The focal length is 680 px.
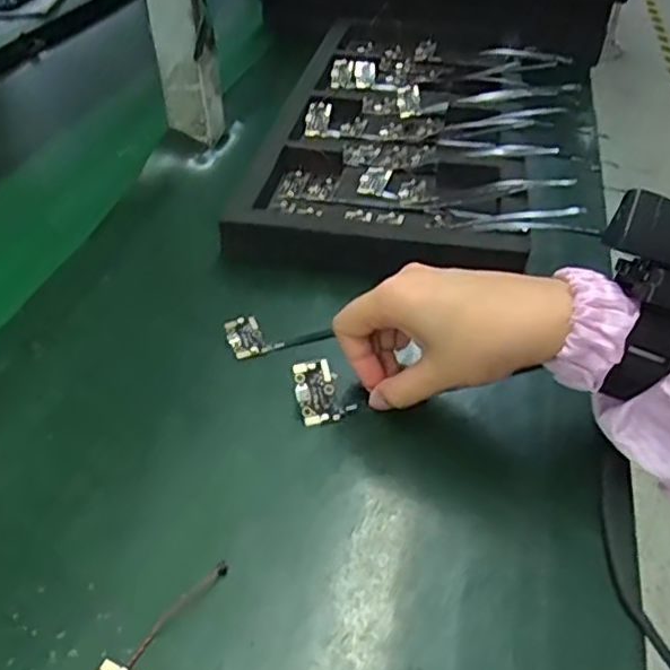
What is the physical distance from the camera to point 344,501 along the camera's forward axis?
34.7cm

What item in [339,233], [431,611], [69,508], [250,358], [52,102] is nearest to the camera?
[431,611]

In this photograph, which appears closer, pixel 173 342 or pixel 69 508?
pixel 69 508

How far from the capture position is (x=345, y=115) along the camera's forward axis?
2.166 ft

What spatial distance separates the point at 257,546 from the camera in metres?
0.33

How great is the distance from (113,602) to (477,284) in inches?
8.93

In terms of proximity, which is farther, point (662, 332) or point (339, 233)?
point (339, 233)

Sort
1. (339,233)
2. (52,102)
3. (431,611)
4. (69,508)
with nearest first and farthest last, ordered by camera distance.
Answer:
1. (431,611)
2. (69,508)
3. (339,233)
4. (52,102)

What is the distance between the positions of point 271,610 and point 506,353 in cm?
16.2

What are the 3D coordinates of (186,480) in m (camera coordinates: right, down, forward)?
(-0.078, 0.077, 0.355)

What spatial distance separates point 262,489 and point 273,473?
1.2 centimetres

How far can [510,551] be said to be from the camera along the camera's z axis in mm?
325

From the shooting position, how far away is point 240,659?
0.29 metres

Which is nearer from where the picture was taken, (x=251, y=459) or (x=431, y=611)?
(x=431, y=611)

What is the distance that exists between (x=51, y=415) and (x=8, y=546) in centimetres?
8.3

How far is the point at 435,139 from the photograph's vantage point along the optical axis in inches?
24.88

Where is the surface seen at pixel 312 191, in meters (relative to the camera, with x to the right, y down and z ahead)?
(-0.018, -0.117, 0.555)

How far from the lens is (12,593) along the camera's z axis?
307 millimetres

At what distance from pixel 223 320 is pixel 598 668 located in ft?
0.97

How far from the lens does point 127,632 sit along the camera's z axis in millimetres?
294

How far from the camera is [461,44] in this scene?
2.703ft

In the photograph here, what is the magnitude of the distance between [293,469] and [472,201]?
0.917 feet

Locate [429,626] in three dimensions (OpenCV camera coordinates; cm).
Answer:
(4.2, 13.0, 29.8)
